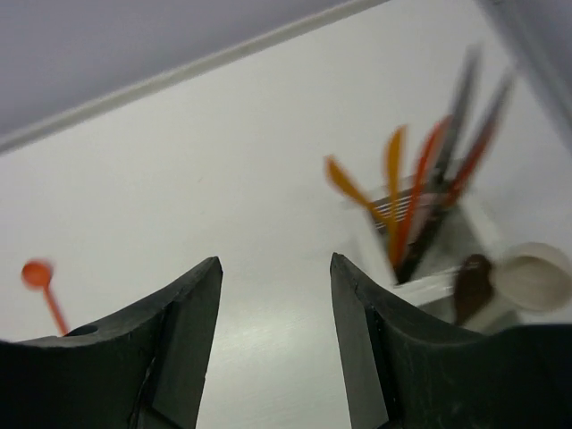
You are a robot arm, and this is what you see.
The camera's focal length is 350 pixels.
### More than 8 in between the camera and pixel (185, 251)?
Yep.

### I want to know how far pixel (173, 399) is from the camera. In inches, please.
Around 3.5 in.

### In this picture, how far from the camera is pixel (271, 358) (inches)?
Around 16.2 in.

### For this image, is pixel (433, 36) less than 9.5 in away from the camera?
Nope.

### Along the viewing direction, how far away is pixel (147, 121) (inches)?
Around 23.0 in.

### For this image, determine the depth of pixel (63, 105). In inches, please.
Around 24.7 in.

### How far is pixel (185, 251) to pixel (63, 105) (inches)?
Around 15.2 in.

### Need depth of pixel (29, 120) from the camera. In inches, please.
Around 25.3 in.

